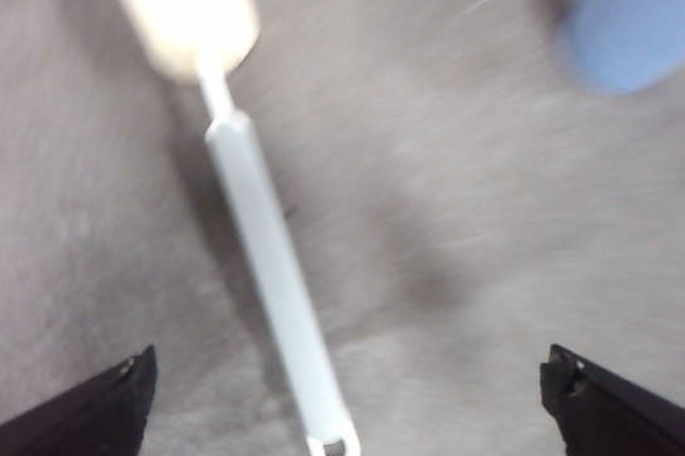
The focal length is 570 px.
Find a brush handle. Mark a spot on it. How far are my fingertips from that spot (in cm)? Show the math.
Where the fingertips would meet: at (352, 366), depth ~ 13.3 cm
Brush handle: at (232, 138), depth ~ 26.7 cm
Ahead = object depth - fingertip depth = 26.7 - 13.3 = 13.4 cm
Right of the fingertips ~ -5.6 cm
Down from the fingertips ~ -7.9 cm
Total distance = sqrt(ahead**2 + right**2 + down**2) = sqrt(13.4**2 + (-5.6)**2 + (-7.9)**2) = 16.5 cm
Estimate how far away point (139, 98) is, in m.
0.297
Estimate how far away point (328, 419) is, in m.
0.246
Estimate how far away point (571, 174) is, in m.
0.306
